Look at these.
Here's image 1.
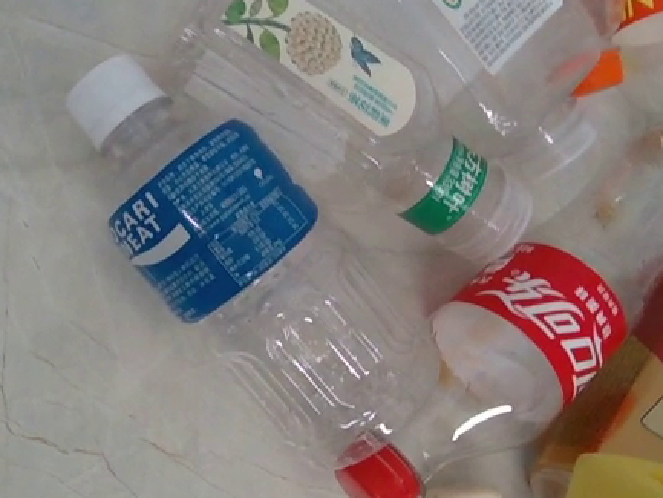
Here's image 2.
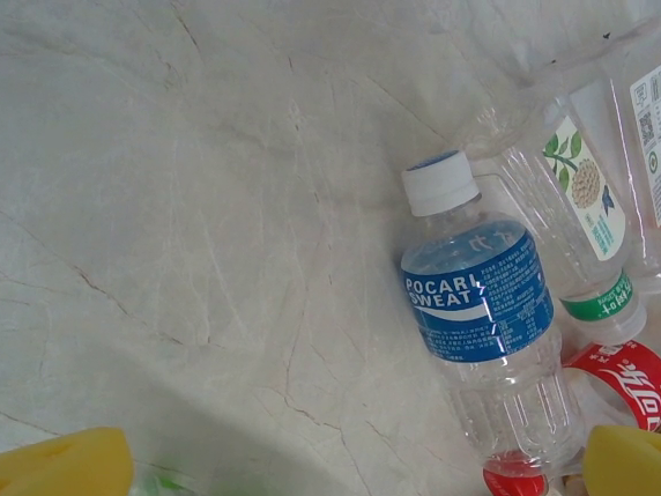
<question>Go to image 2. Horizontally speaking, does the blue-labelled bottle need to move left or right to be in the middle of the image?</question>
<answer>left</answer>
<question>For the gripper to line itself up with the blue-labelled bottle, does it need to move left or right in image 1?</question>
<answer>left</answer>
